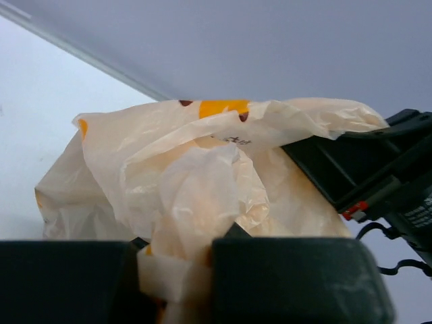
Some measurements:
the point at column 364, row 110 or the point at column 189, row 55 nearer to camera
the point at column 364, row 110
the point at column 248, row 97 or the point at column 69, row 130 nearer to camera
the point at column 69, row 130
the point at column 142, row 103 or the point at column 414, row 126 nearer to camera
the point at column 414, row 126
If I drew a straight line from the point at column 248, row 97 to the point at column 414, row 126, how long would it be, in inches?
20.4 inches
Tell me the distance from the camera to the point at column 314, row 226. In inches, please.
8.7 inches
